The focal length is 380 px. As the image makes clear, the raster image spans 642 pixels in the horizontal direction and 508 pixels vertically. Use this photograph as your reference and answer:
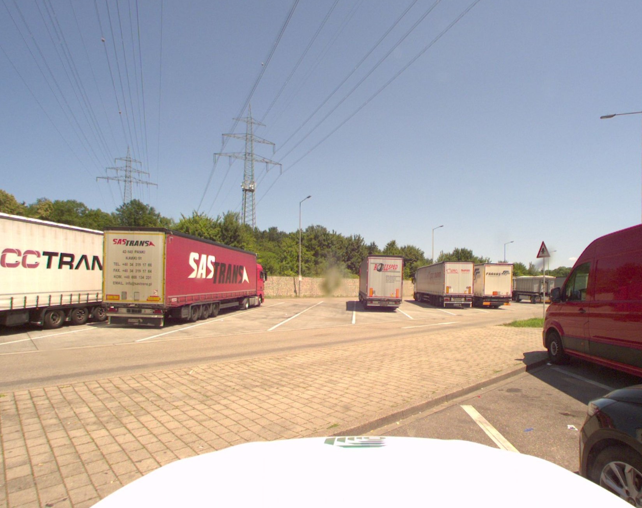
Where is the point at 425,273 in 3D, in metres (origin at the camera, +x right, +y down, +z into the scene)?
(11.25, 2.08, 39.62)

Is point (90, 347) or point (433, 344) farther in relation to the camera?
point (90, 347)

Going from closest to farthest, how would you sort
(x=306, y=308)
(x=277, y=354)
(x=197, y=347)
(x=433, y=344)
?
(x=277, y=354)
(x=433, y=344)
(x=197, y=347)
(x=306, y=308)

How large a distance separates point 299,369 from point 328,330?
8374mm

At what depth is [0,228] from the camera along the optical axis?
43.4 feet

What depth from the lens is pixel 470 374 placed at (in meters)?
6.18

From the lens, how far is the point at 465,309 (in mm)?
30738

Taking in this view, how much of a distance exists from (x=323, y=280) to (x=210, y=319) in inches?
1295

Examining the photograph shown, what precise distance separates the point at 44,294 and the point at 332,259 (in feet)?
145

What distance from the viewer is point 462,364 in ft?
22.9

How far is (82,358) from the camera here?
9.17 meters

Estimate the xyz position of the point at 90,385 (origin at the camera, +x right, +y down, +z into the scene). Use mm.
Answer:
(-3381, 1938, 5711)

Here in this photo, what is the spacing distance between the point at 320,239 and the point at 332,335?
44958 millimetres

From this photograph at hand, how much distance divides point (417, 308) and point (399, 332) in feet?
60.1

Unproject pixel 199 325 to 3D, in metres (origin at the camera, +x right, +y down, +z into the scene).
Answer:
(-5.29, 3.17, 16.93)

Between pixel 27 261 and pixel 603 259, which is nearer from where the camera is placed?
pixel 603 259

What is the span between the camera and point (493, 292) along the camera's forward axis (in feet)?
103

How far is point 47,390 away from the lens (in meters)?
5.47

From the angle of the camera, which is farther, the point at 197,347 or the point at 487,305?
the point at 487,305

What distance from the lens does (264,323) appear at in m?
18.2

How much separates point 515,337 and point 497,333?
1008 millimetres

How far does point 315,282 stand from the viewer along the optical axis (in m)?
51.2

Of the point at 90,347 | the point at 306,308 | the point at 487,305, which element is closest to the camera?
the point at 90,347
